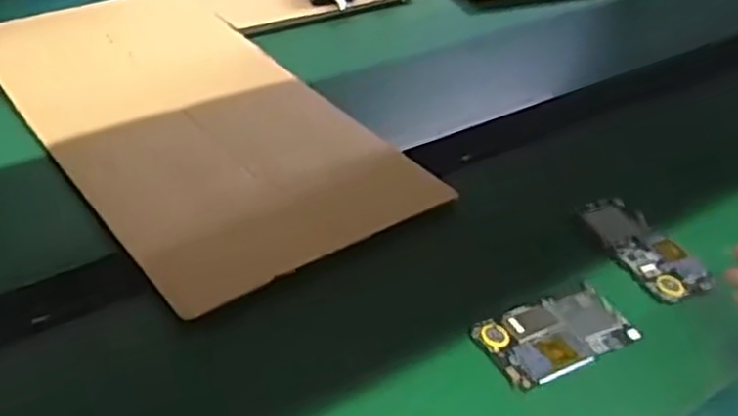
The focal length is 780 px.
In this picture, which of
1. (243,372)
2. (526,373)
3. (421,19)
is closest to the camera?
(526,373)

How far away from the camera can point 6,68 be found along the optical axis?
803mm

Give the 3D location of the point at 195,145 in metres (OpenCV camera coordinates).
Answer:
(-0.173, -0.062, 0.760)

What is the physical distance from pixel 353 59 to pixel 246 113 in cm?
25.7

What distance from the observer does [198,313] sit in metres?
0.592

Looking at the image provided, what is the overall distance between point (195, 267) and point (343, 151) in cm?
20.4

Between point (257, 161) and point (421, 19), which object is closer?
point (257, 161)

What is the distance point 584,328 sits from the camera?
2.133 feet

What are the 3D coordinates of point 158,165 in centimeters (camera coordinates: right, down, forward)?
(-20.1, -4.0, 72.5)

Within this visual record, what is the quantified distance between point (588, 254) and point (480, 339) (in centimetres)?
15.9

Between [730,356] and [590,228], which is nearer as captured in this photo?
[730,356]

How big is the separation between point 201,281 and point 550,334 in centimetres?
27.5

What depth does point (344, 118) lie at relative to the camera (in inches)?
32.00

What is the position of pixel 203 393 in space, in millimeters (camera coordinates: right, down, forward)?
(-141, 158, 664)

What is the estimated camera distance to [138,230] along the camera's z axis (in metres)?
0.650

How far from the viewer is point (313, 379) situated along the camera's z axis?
67.8 cm

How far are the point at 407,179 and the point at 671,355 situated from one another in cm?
26.0

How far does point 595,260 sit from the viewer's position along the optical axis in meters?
0.717

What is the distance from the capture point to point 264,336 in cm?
67.5

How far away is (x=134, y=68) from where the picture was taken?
0.859m

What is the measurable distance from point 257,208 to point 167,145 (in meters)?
0.130

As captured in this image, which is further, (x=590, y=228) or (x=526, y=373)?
(x=590, y=228)

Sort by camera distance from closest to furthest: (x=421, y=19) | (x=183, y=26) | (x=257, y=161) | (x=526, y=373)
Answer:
(x=526, y=373) < (x=257, y=161) < (x=183, y=26) < (x=421, y=19)
